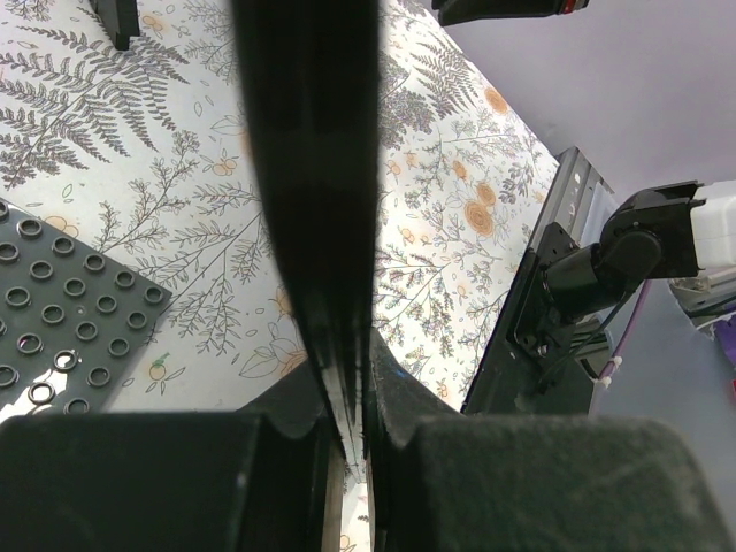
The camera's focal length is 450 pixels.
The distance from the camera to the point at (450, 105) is 20.0 inches.
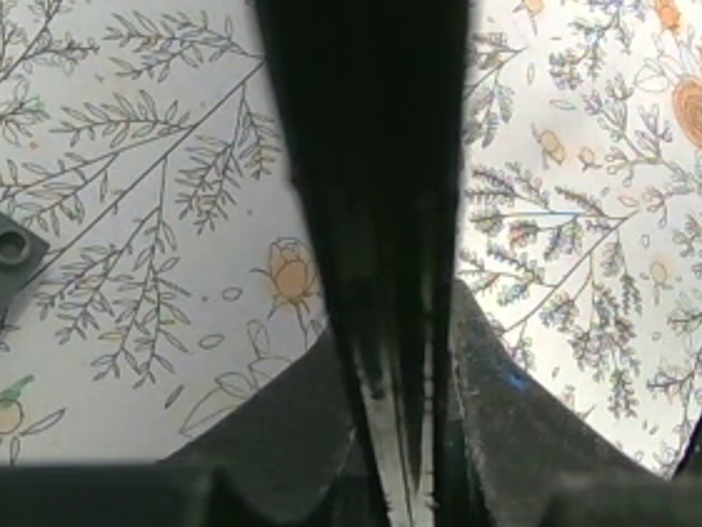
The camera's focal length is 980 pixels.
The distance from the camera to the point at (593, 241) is 14.7 inches.
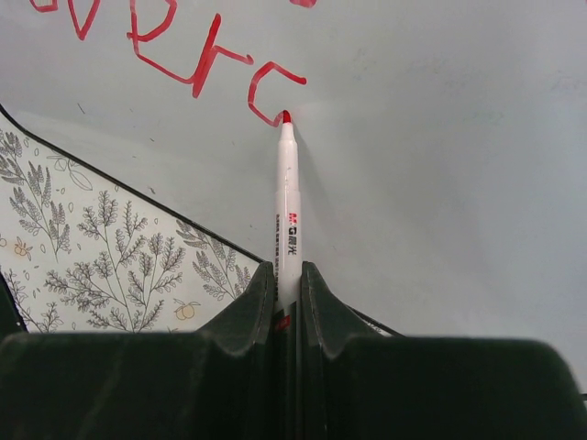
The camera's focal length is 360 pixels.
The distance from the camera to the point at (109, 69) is 6.6 inches.
